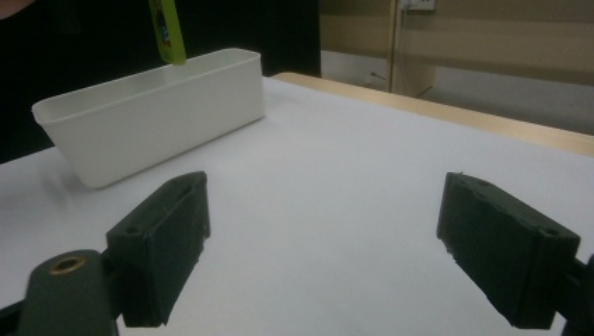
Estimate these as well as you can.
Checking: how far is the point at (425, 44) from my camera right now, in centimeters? 161.5
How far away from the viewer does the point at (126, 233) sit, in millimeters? 62
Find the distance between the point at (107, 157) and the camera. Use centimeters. 34.7
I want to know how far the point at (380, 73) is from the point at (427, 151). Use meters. 2.473
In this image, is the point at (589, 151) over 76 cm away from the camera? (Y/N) N
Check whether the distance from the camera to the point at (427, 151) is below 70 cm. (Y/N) Y
